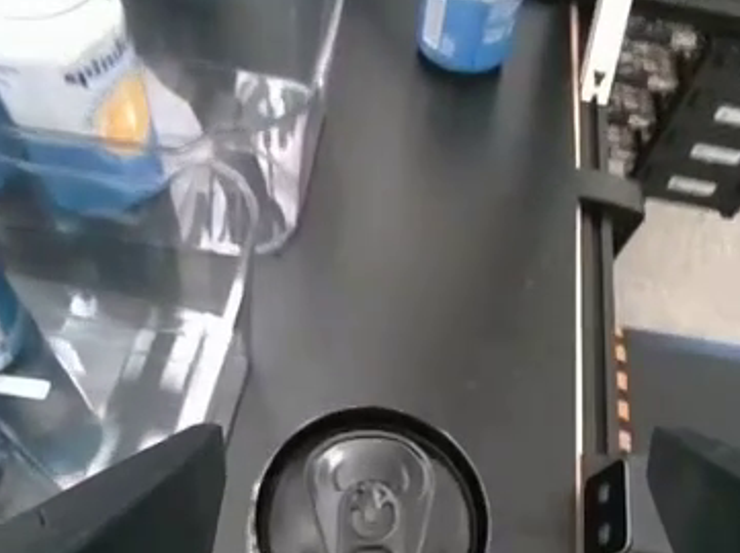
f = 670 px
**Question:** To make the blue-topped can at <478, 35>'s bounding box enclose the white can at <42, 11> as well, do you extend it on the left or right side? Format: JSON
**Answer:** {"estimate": "left"}

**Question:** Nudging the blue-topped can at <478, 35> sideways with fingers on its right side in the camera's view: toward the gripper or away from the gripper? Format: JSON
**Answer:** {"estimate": "toward the gripper"}

